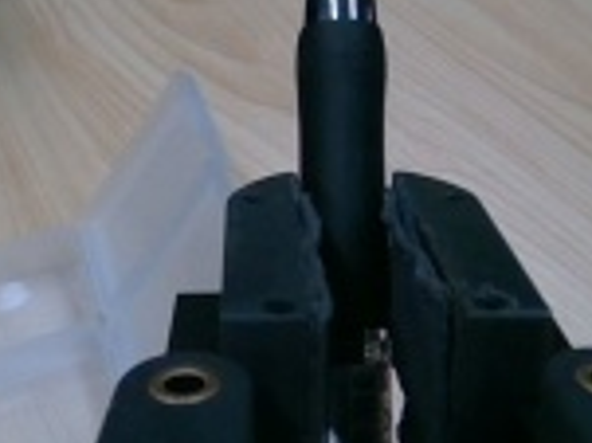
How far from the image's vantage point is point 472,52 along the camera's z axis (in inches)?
14.56

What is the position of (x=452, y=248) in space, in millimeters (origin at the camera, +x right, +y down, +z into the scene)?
(16, 3, 86)

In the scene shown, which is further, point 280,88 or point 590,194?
point 280,88

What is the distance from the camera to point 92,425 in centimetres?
26.5

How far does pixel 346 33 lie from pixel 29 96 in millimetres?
292

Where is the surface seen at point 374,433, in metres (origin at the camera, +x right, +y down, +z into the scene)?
(0.009, 0.023, 0.096)

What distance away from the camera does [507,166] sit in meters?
0.33

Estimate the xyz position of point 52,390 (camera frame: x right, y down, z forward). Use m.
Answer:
(-0.078, 0.054, 0.273)

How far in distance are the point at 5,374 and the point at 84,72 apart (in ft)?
0.48

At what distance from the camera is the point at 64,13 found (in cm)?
39.4

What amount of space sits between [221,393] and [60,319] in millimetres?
235

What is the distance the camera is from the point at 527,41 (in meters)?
0.37

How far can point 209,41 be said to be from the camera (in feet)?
1.24

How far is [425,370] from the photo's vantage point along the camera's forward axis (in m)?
0.08

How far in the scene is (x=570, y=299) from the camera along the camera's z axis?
0.29m

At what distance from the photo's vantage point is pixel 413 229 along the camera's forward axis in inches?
3.62

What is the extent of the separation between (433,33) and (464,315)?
0.32 metres

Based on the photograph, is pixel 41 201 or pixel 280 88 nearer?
pixel 41 201

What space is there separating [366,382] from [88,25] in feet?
1.08

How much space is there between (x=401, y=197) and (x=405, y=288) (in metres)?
0.01
